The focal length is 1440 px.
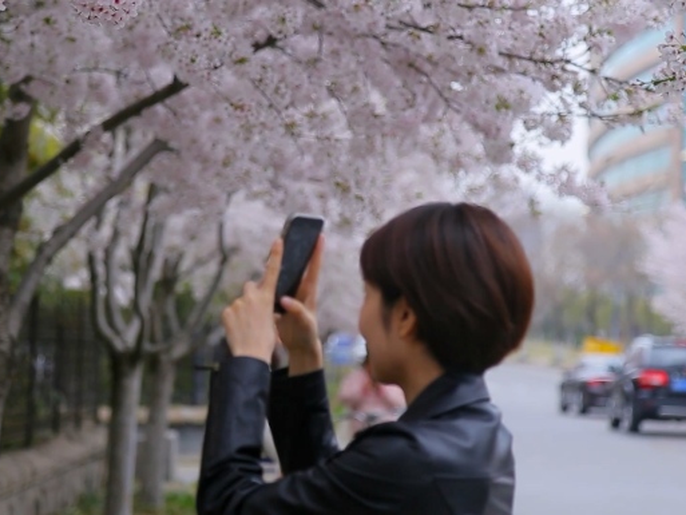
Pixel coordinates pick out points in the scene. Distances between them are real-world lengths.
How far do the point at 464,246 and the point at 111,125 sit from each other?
185 inches

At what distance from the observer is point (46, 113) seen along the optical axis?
11528 mm

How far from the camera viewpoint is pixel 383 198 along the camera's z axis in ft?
28.9

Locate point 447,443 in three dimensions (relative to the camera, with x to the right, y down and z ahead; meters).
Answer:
(0.15, 0.27, 2.11)

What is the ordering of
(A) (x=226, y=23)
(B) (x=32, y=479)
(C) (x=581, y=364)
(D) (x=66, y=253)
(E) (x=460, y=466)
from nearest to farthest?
(E) (x=460, y=466) → (A) (x=226, y=23) → (B) (x=32, y=479) → (D) (x=66, y=253) → (C) (x=581, y=364)

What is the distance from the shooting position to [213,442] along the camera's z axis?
2.23 m

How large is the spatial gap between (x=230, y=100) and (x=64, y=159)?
923 millimetres

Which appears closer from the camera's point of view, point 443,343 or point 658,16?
point 443,343

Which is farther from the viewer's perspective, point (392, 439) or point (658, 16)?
point (658, 16)

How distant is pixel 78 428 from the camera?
624 inches

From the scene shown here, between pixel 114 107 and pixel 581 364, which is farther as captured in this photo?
pixel 581 364

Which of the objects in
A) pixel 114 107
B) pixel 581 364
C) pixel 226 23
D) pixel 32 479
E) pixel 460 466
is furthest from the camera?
pixel 581 364

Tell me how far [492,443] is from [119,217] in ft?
31.4

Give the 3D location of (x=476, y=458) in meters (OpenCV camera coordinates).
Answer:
(0.20, 0.30, 2.13)

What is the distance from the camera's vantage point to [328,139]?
23.8 ft

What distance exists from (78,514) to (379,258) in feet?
36.8

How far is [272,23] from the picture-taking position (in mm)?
6045

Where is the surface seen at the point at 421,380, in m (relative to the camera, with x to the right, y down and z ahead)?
(0.12, 0.19, 2.26)

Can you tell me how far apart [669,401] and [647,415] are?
61cm

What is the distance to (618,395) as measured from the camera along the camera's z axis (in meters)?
28.4

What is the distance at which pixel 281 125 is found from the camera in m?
6.85

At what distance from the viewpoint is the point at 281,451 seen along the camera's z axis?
102 inches

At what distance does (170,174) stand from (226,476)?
584 cm
